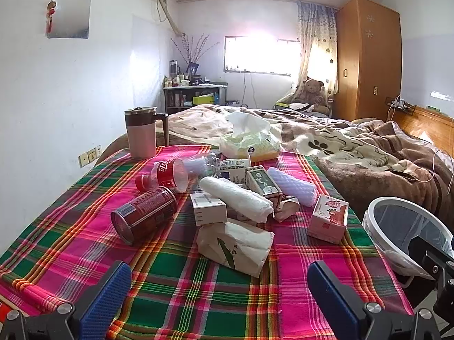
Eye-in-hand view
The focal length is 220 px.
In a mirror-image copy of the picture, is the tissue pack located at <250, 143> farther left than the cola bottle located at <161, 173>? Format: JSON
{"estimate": "yes"}
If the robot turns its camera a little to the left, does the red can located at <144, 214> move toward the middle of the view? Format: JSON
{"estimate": "yes"}
